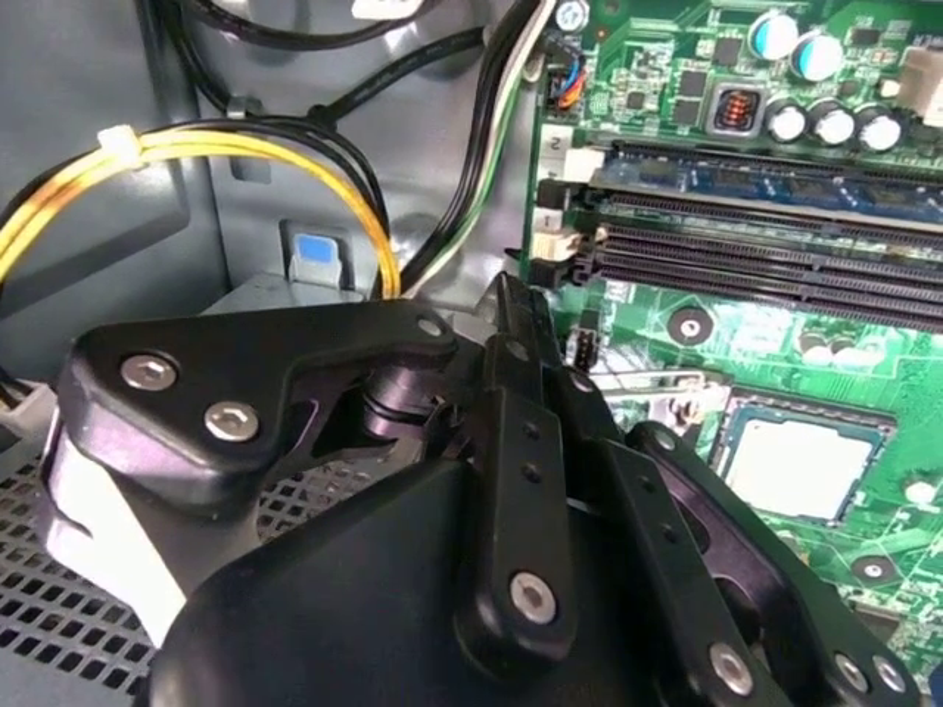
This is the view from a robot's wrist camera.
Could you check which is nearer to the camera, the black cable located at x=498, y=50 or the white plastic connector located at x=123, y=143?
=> the white plastic connector
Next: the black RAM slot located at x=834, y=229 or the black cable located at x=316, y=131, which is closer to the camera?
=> the black cable
